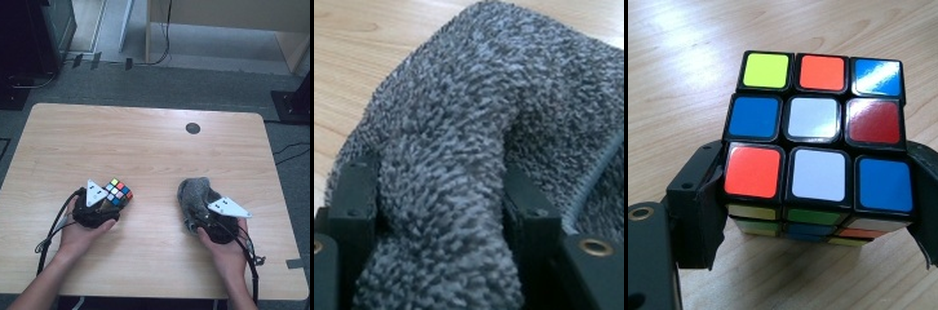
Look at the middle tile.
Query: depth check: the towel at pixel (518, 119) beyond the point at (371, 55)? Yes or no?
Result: No.
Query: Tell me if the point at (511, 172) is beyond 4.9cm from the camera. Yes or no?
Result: Yes.
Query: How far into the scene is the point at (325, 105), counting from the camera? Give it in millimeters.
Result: The camera is 199mm from the point at (325, 105).
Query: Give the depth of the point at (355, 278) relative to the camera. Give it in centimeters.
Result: Around 7.2cm.
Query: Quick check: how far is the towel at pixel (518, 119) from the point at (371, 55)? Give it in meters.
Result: Best guess: 0.163m.
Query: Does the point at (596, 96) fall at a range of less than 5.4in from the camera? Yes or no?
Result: Yes.
